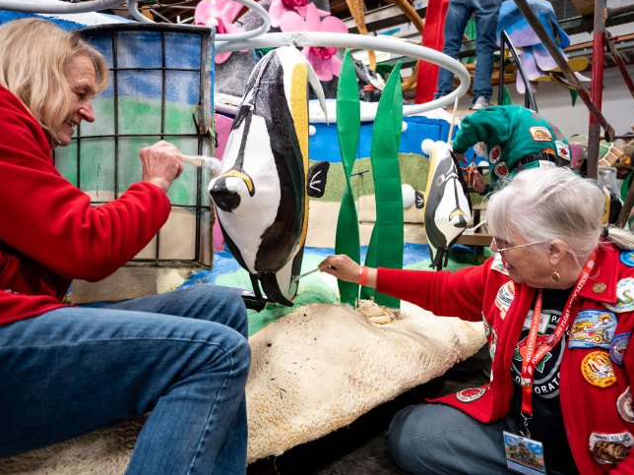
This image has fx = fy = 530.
The red lanyard — depth in m? No need to be exact. Reply in plain English. Looking through the camera, the red lanyard is about 1.3 metres away.
Depth estimate for the eyeglasses, please. I need it in m. No need to be exact. Reply in plain English. Measured from the camera, the eyeglasses is 1.4 metres away.
What's the 3D distance the red lanyard @ column 553, row 340 to the white curved tube @ column 355, row 43 in m? No need to be exact. Reply in plain English. In the real scene, the red lanyard @ column 553, row 340 and the white curved tube @ column 355, row 43 are separated by 1.0 metres, point to point.
